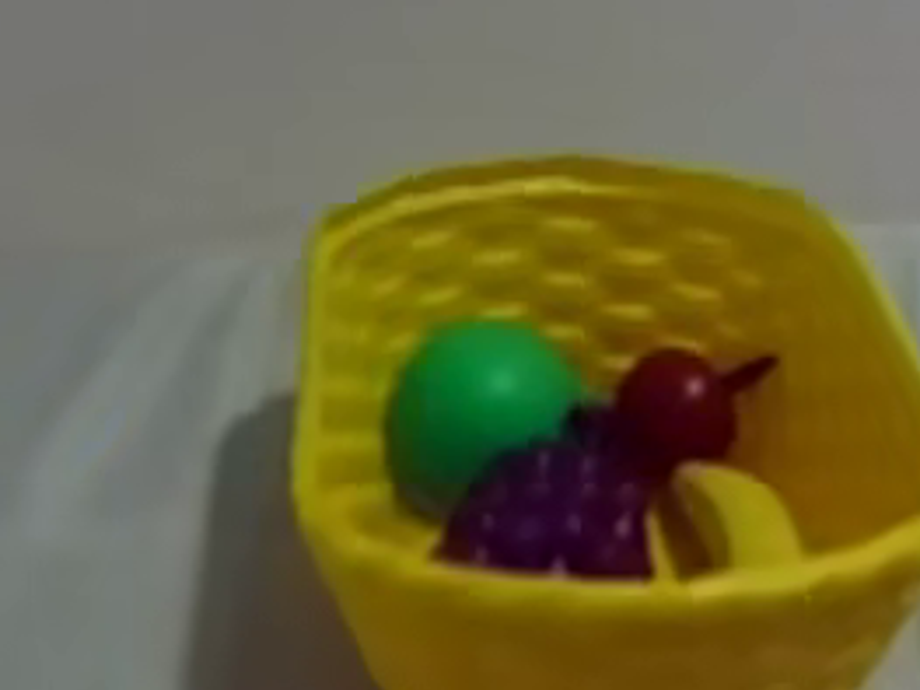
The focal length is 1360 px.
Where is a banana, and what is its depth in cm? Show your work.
Position in the image: (743, 523)
Edge pixels: (693, 534), (780, 497)
Apparent span = √((780 − 693)² + (534 − 497)²) = 95 px
Physical span ≈ 3.3 cm
Depth = focal length × physical span ÷ apparent span = 1360 × 3.3 ÷ 95 = 47.2 cm
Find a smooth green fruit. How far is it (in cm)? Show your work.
Position in the image: (480, 401)
Edge pixels: (388, 457), (552, 343)
Apparent span = √((552 − 388)² + (457 − 343)²) = 200 px
Physical span ≈ 7.3 cm
Depth = focal length × physical span ÷ apparent span = 1360 × 7.3 ÷ 200 = 49.6 cm
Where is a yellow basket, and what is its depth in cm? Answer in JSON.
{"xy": [638, 688], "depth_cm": 34.9}
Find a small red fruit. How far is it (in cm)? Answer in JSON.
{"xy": [673, 397], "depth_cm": 49.5}
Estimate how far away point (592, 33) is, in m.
0.641
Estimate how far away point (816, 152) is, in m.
0.667
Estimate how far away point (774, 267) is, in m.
0.490
